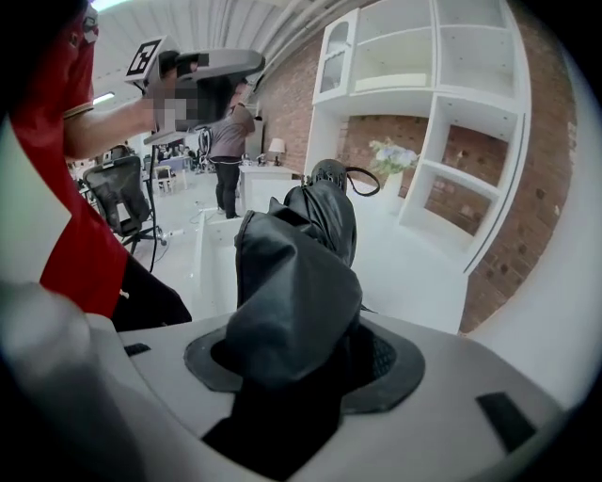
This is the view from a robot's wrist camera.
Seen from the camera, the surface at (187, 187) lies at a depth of 9 feet.
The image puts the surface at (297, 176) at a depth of 5 feet.
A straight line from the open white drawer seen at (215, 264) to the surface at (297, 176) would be 5 feet long.
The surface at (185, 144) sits 12 feet from the camera.
